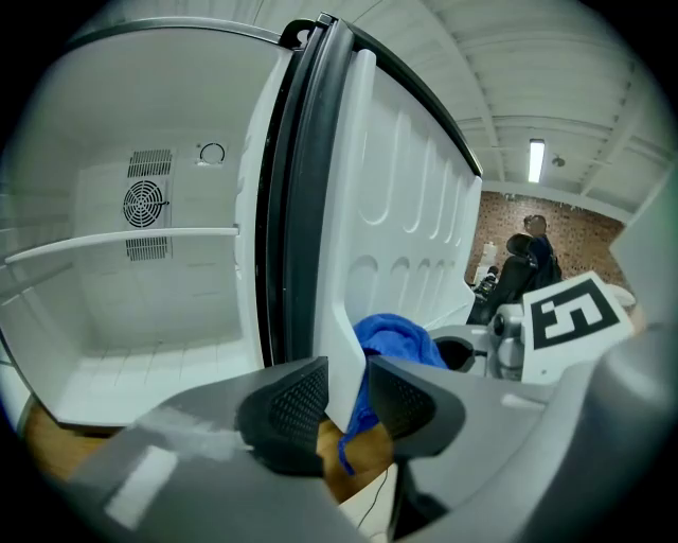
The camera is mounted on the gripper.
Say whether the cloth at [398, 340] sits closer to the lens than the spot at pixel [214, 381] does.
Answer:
Yes
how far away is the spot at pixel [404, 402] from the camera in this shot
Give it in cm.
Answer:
6.3 centimeters
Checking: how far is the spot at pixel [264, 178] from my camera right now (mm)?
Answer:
109 millimeters
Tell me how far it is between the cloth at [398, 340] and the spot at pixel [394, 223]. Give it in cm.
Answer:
12.0 centimeters
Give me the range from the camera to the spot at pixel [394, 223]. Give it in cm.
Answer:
16.6 centimeters
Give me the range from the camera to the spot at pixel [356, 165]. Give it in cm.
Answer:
10.0 centimeters
